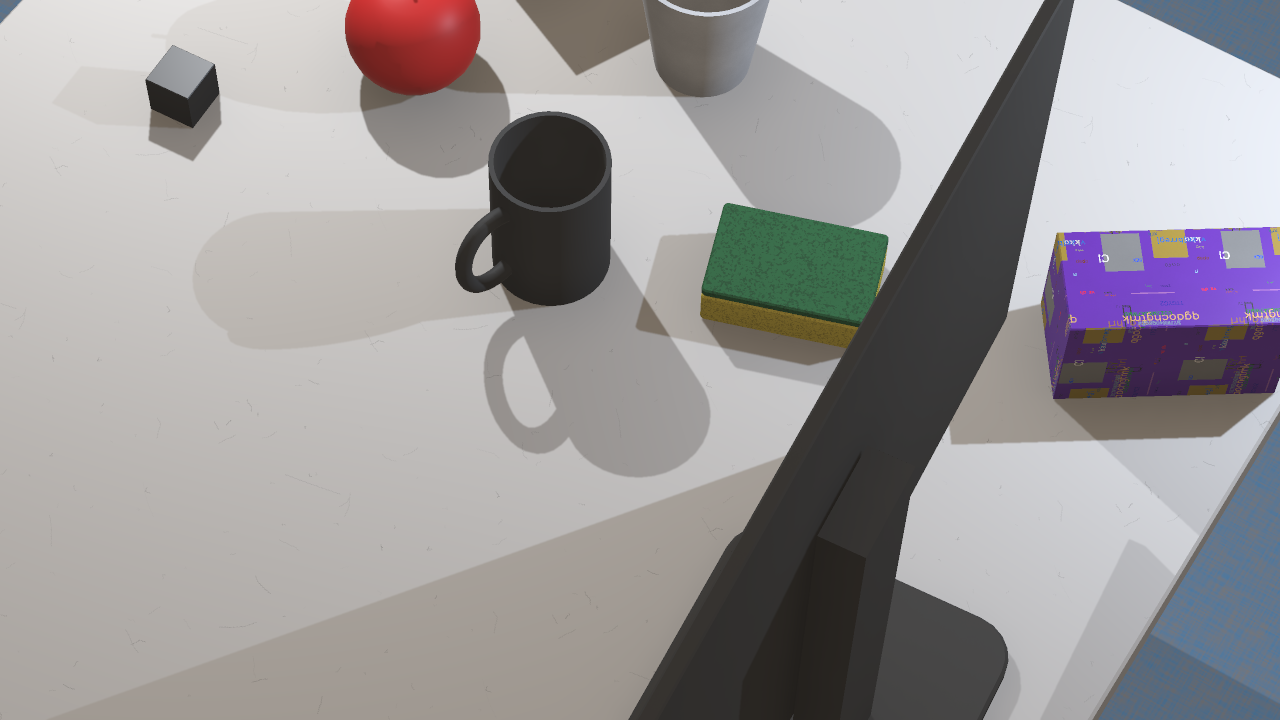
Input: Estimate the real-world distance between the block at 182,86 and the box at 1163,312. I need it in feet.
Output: 2.0
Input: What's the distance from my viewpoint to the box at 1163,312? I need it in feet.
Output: 5.8
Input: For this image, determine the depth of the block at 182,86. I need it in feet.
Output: 6.2
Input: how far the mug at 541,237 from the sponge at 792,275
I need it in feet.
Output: 0.5
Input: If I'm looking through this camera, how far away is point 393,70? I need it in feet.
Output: 6.2
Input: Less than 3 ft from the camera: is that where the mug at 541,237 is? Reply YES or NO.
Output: NO.
